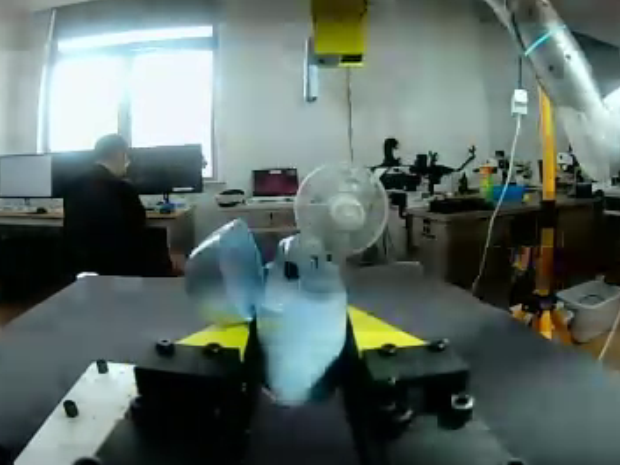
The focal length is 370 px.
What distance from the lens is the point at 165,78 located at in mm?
2535

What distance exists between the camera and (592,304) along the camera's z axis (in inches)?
51.98

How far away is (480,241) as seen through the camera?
1.547 meters

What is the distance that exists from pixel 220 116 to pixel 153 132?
21.72 inches

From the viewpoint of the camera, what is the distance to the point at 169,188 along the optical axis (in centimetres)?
230.8

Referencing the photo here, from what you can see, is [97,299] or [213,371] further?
[97,299]

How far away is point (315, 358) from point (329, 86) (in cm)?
276.2

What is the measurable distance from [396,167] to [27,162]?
8.215 feet

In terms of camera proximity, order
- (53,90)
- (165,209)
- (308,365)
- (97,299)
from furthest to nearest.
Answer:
(53,90)
(165,209)
(97,299)
(308,365)

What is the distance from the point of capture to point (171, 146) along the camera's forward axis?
7.470ft

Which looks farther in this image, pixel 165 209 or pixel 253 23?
pixel 253 23

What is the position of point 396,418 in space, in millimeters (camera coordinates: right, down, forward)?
(18, 39, 69)

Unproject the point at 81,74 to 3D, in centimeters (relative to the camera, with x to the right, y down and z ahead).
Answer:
(-189.9, -123.2, 242.2)

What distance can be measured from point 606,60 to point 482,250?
3.442 metres

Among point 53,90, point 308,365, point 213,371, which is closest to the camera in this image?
point 213,371

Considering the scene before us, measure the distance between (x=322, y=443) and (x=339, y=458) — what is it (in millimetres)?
22

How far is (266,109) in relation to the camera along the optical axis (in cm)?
260.1

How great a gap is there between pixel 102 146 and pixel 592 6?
14.004ft

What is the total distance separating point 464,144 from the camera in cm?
278.0

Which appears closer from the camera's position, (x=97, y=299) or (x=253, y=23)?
(x=97, y=299)

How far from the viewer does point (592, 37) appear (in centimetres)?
279.5

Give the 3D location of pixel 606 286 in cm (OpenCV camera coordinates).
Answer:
(158.7, 37.4, 150.9)

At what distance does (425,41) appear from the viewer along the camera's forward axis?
262.5 cm
